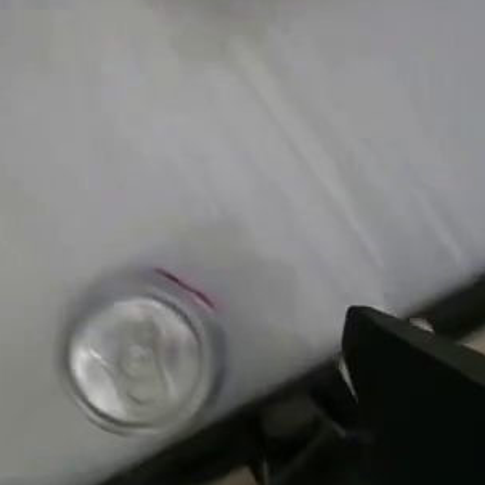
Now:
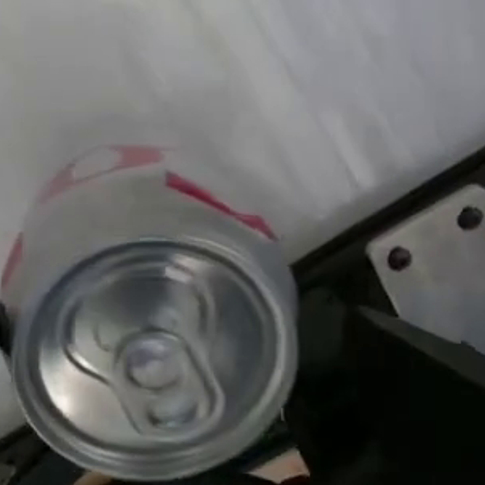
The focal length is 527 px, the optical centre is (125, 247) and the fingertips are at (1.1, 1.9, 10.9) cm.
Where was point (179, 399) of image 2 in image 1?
[148, 388]
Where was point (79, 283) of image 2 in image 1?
[104, 317]
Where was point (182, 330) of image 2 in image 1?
[160, 346]
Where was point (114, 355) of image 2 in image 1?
[117, 356]
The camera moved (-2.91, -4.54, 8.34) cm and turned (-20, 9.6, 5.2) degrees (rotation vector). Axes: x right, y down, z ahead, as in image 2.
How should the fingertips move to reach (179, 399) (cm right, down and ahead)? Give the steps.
Same point in image 1: (148, 388)
Lens distortion: small
With the camera's turn undone = (148, 388) rotated by (20, -9.6, -5.2) degrees = (63, 202)
Shift in y = 202 − 399 = -197 px
Pixels from centre = 202 − 247 = -45 px
Depth = (focal length × move down − pixels from centre × move ahead) / shift = (527 × (-4.54) − (-45) × 8.34) / (-197) = (-2392.58 − (-375.3)) / (-197) = -2017.28 / (-197) = 10.2 cm
Right of the camera = (x − centre x) × depth / focal length = (179 − 125) × 10.2 / 527 = 1.0 cm
Down from the camera = (y − centre y) × depth / focal length = (399 − 247) × 10.2 / 527 = 2.9 cm
Offset = (right, down, depth) − fingertips = (1.0, 2.9, 10.2) − (1.1, 1.9, 10.9) = (-0.1, 1.0, -0.7) cm
Between the fingers? yes
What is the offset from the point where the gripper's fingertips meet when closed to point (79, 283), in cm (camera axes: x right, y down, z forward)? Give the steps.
Same point in image 1: (104, 317)
Lens distortion: small
With the camera's turn undone = (104, 317) rotated by (20, -9.6, -5.2) degrees = (10, 136)
Shift in y = 136 − 283 = -147 px
Pixels from centre = 136 − 247 = -111 px
Depth = (focal length × move down − pixels from centre × move ahead) / shift = (527 × (-4.54) − (-111) × 8.34) / (-147) = (-2392.58 − (-925.74)) / (-147) = -1466.84 / (-147) = 10.0 cm
Right of the camera = (x − centre x) × depth / focal length = (79 − 125) × 10.0 / 527 = -0.9 cm
Down from the camera = (y − centre y) × depth / focal length = (283 − 247) × 10.0 / 527 = 0.7 cm
Offset = (right, down, depth) − fingertips = (-0.9, 0.7, 10.0) − (1.1, 1.9, 10.9) = (-2.0, -1.2, -0.9) cm
Between the fingers? maybe
